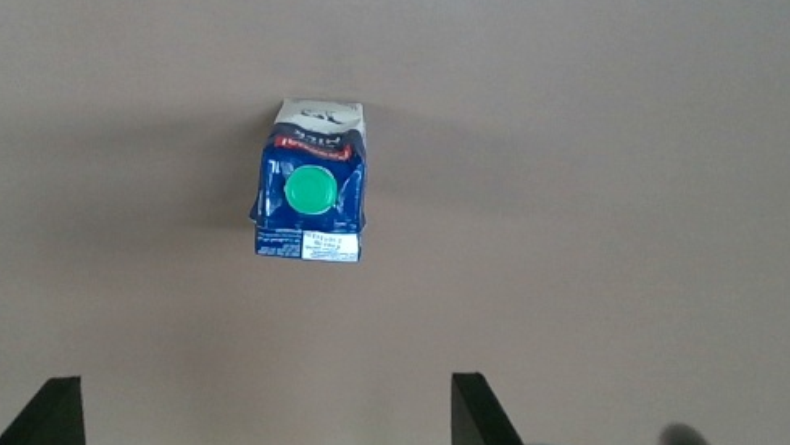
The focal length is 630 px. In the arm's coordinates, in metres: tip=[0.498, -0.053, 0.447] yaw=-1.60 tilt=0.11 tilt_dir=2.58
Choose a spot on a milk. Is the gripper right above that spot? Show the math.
Milk: pixel (311, 189)
Going straight down, the gripper lands at: (308, 170)
Gap right in the image ≈ 0.002 m
Gap up in the image ≈ -0.012 m
Image right, in the arm's axes = (cos(yaw), sin(yaw)) = (cos(-1.60), sin(-1.60)) = (-0.029, -1.000)
Image up, in the arm's axes = (-sin(yaw), cos(yaw)) = (1.000, -0.029)
Move = gap right * image right + gap up * image up = 0.002 * (-0.029, -1.000) + (-0.012) * (1.000, -0.029) = (-0.012, -0.002) m
Goal = tip + move = (0.498, -0.053) + (-0.012, -0.002) = (0.486, -0.055) m
Length of the move = sqrt((-0.012)^2 + (-0.002)^2) = 0.012 m
Lined up (within 0.02 m)? 0.012 < 0.02, so yes
